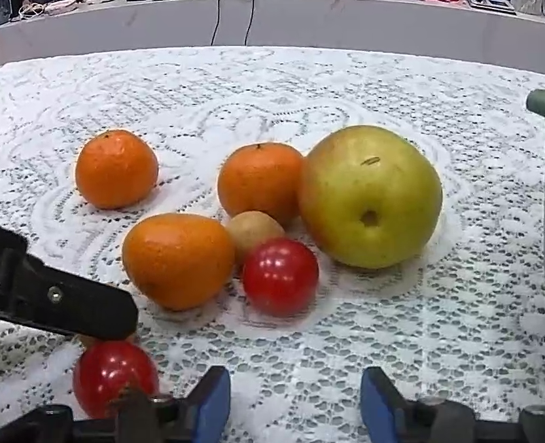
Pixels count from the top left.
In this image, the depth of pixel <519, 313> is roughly 19 centimetres.
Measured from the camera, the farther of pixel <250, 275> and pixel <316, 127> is pixel <316, 127>.
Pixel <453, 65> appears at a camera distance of 48 centimetres.
